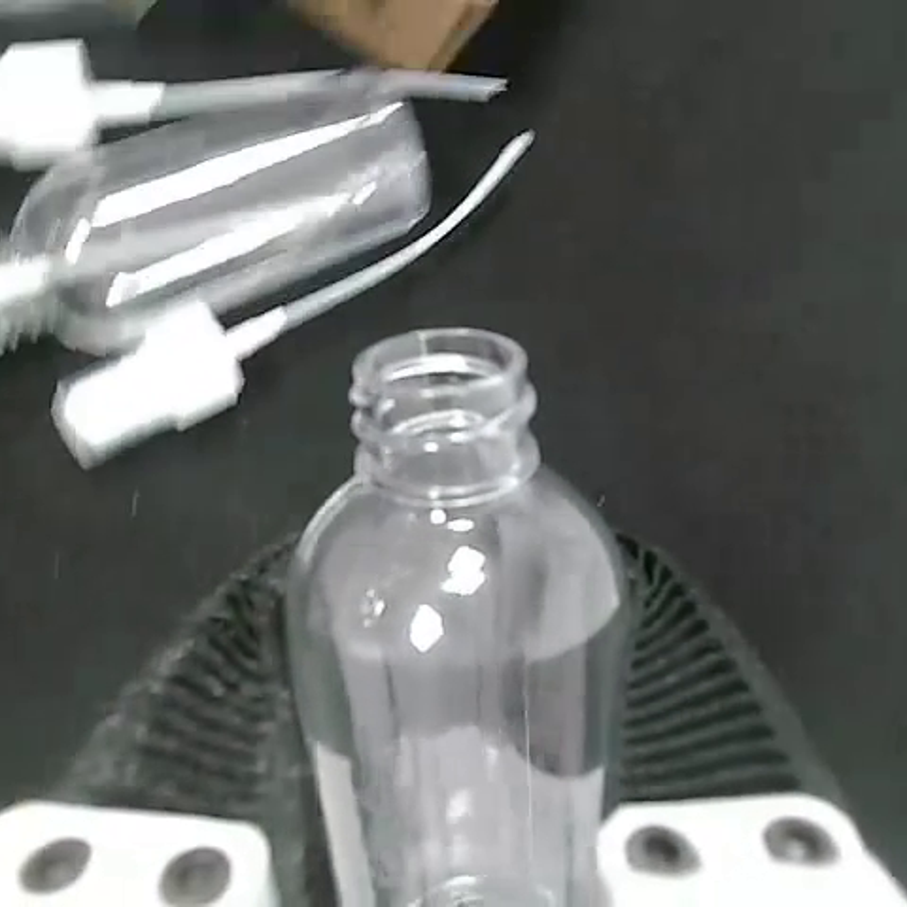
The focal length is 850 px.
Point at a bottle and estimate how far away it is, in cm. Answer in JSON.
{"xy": [220, 208], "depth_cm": 22.1}
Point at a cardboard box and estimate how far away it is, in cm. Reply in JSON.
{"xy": [395, 33], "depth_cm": 23.2}
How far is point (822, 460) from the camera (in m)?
0.303
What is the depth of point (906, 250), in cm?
32.2
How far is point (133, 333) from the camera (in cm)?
22.1
